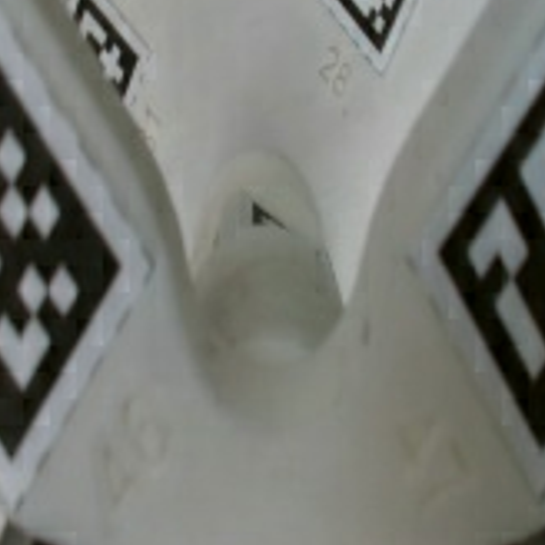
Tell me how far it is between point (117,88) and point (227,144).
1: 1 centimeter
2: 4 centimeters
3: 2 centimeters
2
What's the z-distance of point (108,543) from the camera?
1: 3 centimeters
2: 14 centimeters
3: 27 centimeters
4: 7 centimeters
4
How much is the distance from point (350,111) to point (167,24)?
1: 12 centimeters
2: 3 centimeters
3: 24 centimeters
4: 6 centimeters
4
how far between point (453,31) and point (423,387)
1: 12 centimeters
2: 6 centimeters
1
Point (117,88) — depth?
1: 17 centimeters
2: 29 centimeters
1
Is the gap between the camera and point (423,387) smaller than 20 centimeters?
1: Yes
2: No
1
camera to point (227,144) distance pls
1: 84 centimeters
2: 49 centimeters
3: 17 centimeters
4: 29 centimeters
3
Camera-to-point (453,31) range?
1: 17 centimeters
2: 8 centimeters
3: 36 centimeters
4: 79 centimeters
1
